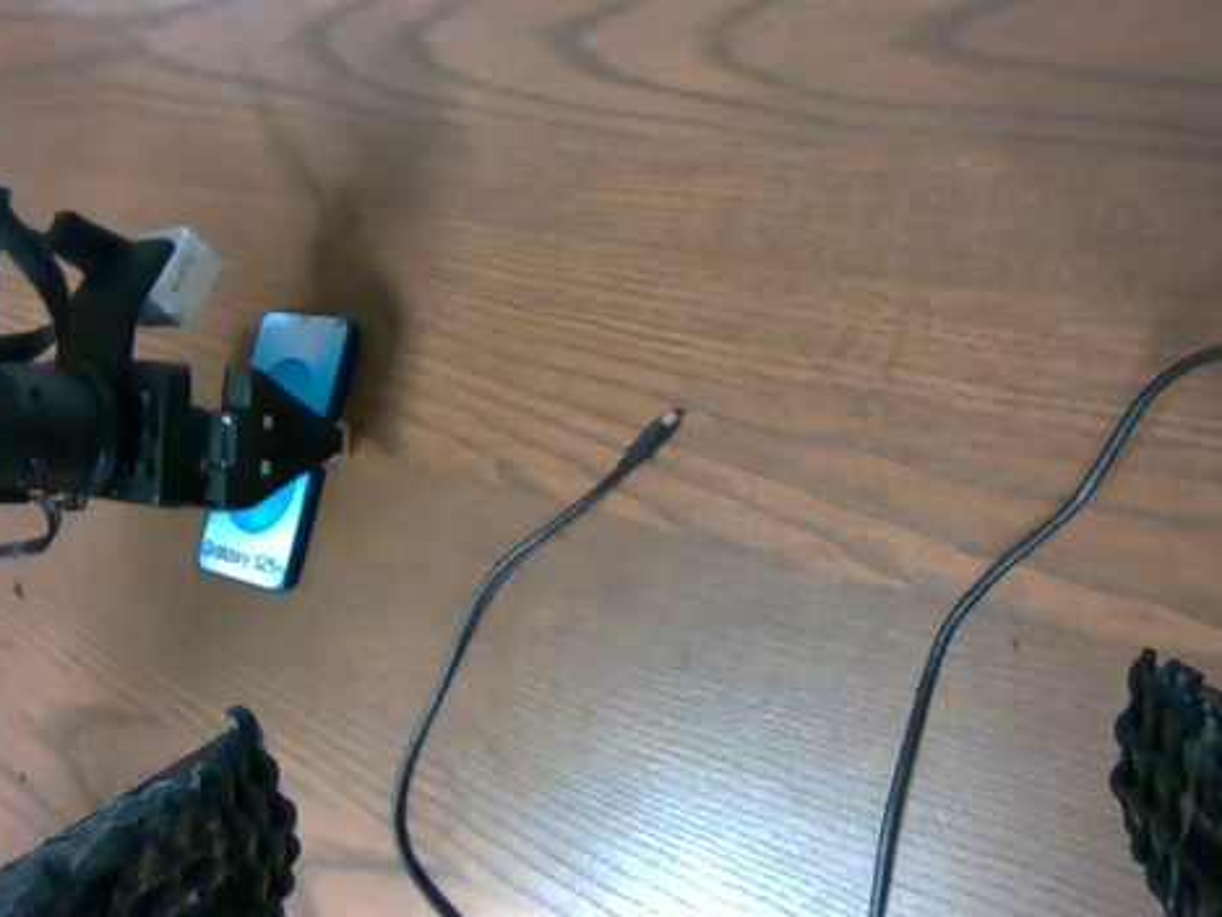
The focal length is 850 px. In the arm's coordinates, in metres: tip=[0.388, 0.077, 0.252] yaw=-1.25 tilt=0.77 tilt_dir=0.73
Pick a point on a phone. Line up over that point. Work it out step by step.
Phone: pixel (254, 545)
Where the gripper would land: (913, 718)
Error right in the picture ~ -0.343 m
Error up in the picture ~ 0.085 m
Picture right, in the arm's axes = (cos(yaw), sin(yaw)) = (cos(-1.25), sin(-1.25)) = (0.315, -0.949)
Picture up, in the arm's axes = (-sin(yaw), cos(yaw)) = (0.949, 0.315)
Move = error right * picture right + error up * picture up = -0.343 * (0.315, -0.949) + 0.085 * (0.949, 0.315) = (-0.027, 0.352) m
Target = tip + move = (0.388, 0.077) + (-0.027, 0.352) = (0.361, 0.429) m
Length of the move = sqrt((-0.027)**2 + 0.352**2) = 0.353 m
Lined up before the move (within 0.02 m)? 0.353 >= 0.02, so no
